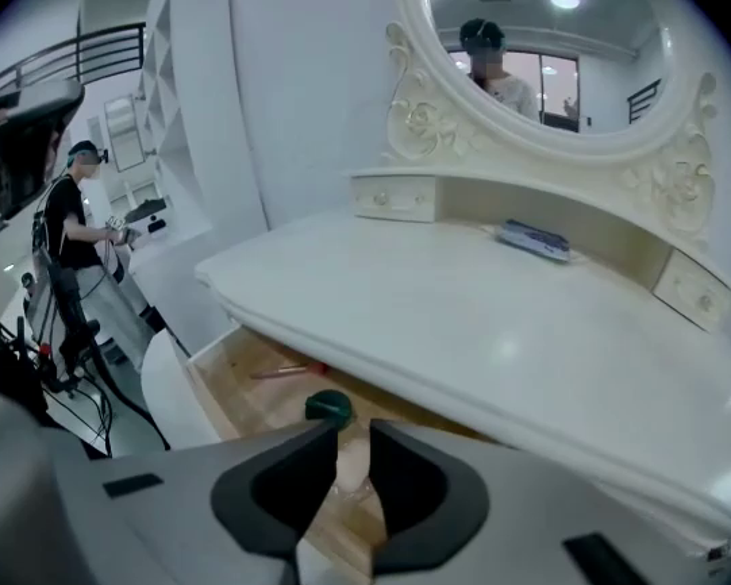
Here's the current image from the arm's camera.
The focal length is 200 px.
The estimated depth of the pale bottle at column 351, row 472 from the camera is 6in.
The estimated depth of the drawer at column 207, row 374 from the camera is 8in.
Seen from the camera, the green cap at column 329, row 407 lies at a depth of 8in.
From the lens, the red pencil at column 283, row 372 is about 10in away.
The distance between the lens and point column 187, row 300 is 26in.
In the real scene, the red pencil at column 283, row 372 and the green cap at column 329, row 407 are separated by 4in, point to point.
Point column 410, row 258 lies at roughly 9in from the camera.
